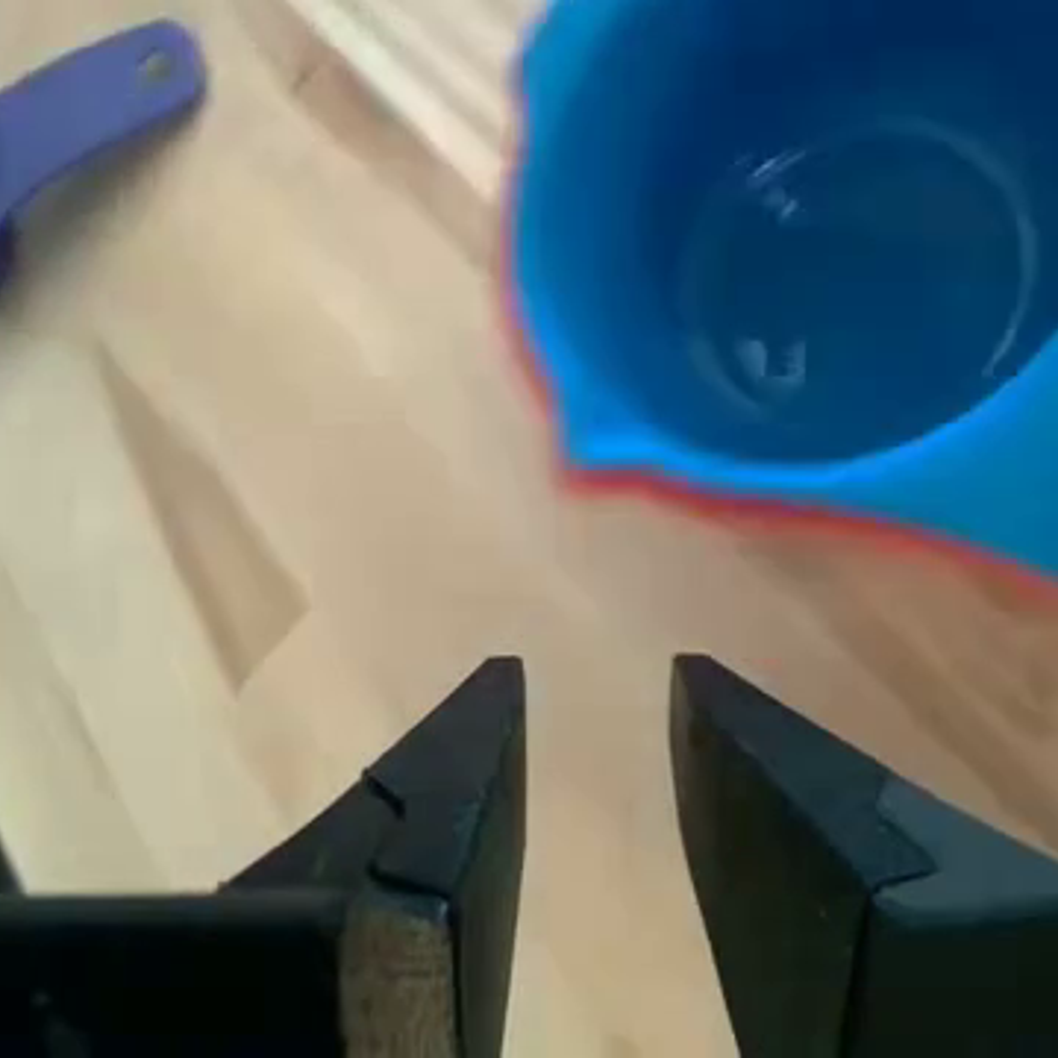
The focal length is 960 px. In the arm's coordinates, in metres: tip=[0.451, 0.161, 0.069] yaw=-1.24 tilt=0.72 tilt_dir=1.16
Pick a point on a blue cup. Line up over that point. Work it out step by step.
Blue cup: at (886, 265)
Where the gripper would land: (795, 672)
Gap right in the picture ≈ 0.020 m
Gap up in the picture ≈ 0.069 m
Picture right, in the arm's axes = (cos(yaw), sin(yaw)) = (cos(-1.24), sin(-1.24)) = (0.325, -0.946)
Picture up, in the arm's axes = (-sin(yaw), cos(yaw)) = (0.946, 0.325)
Move = gap right * picture right + gap up * picture up = 0.020 * (0.325, -0.946) + 0.069 * (0.946, 0.325) = (0.072, 0.004) m
Target = tip + move = (0.451, 0.161) + (0.072, 0.004) = (0.523, 0.165) m
Length of the move = sqrt(0.072^2 + 0.004^2) = 0.072 m
Lined up already (within 0.02 m)? 0.072 >= 0.02, so no
